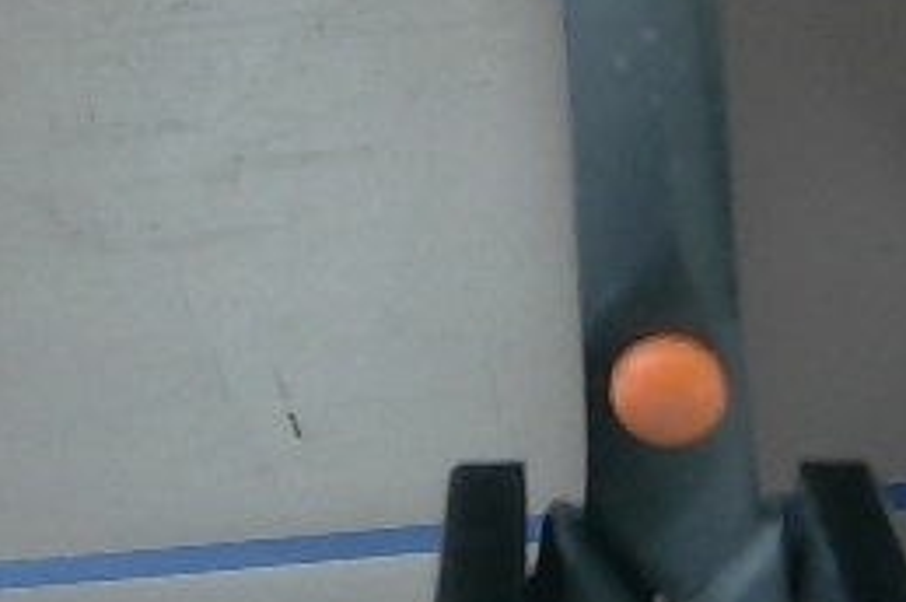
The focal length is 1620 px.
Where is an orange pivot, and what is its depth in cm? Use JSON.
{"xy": [669, 383], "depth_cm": 14.2}
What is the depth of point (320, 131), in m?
0.500
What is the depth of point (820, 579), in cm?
14.3
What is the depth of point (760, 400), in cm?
52.0
